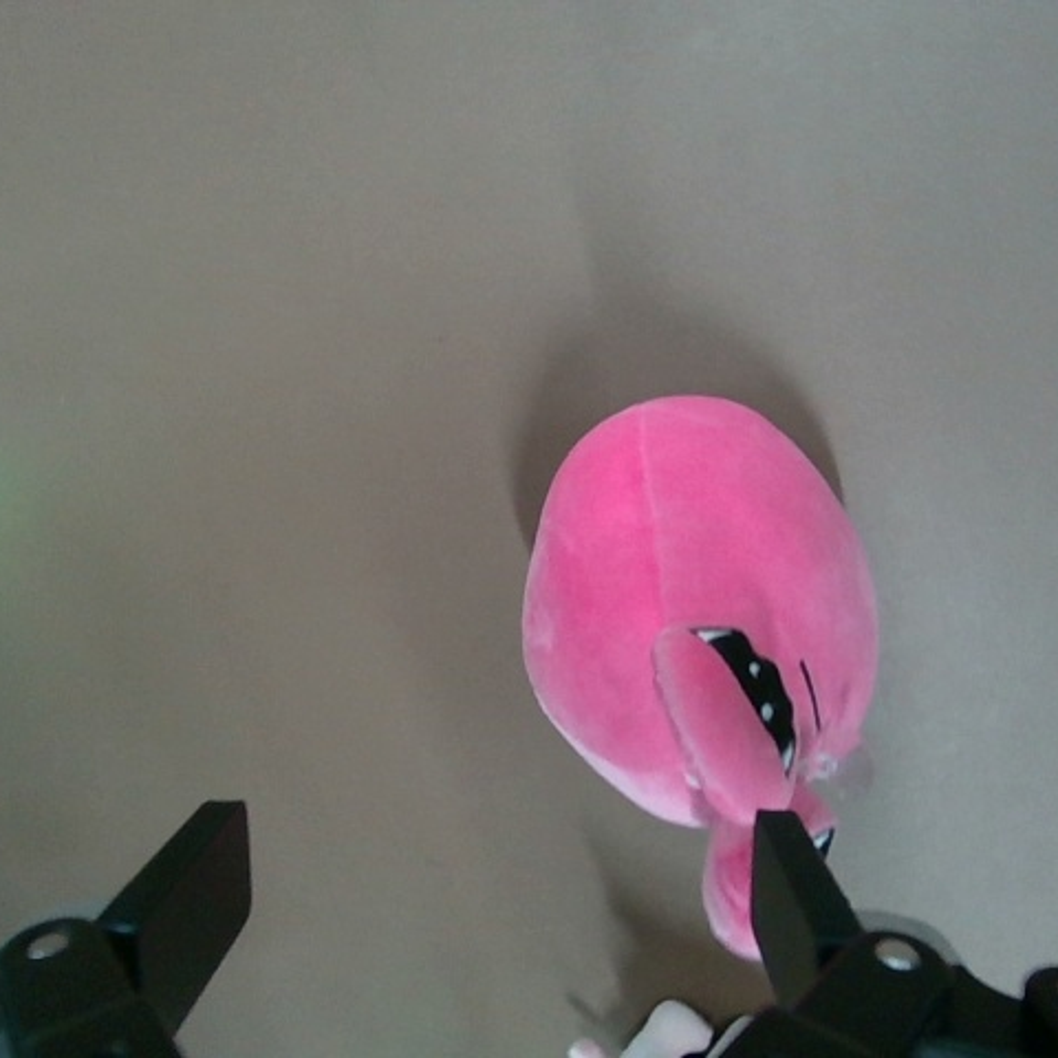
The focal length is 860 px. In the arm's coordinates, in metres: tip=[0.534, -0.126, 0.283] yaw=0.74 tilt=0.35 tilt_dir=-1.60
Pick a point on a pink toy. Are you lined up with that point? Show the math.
Pink toy: pixel (693, 598)
Going straight down, the gripper lands at: (629, 576)
Error right in the image ≈ 0.023 m
Error up in the image ≈ -0.003 m
Image right, in the arm's axes = (cos(yaw), sin(yaw)) = (cos(0.74), sin(0.74)) = (0.738, 0.674)
Image up, in the arm's axes = (-sin(yaw), cos(yaw)) = (-0.674, 0.738)
Move = error right × image right + error up × image up = 0.023 × (0.738, 0.674) + (-0.003) × (-0.674, 0.738) = (0.019, 0.013) m
New position = tip + move = (0.534, -0.126) + (0.019, 0.013) = (0.553, -0.113) m
Length of the move = √(0.019² + 0.013²) = 0.023 m
Lined up (within 0.02 m)? 0.023 ≥ 0.02, so no
